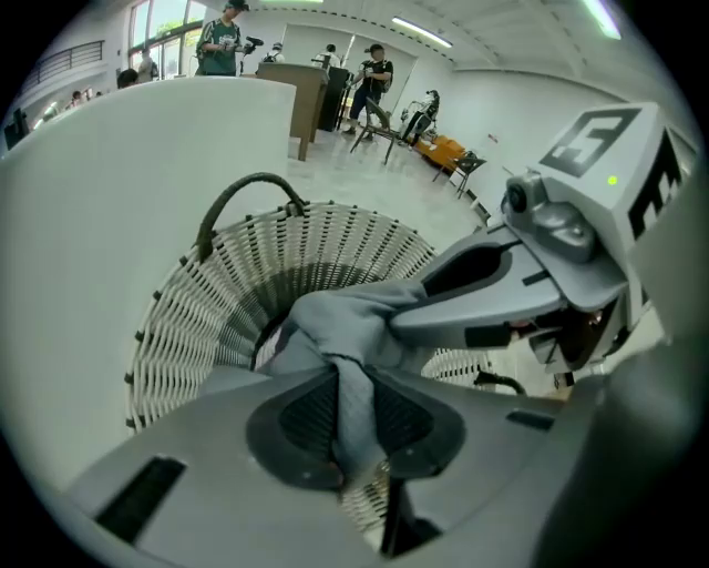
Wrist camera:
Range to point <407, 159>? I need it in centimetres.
Point <407, 159> sits about 235.2 centimeters away.
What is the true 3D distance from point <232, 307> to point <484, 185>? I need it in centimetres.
About 350.6 centimeters, straight-line.
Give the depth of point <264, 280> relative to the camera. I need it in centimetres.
27.5 centimeters.
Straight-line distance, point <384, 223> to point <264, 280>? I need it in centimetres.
roughly 23.9 centimeters
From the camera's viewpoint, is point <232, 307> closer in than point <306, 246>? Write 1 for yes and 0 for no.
1
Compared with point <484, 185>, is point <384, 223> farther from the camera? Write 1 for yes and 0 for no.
0
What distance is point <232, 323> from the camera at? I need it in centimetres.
Around 24.1 centimeters.
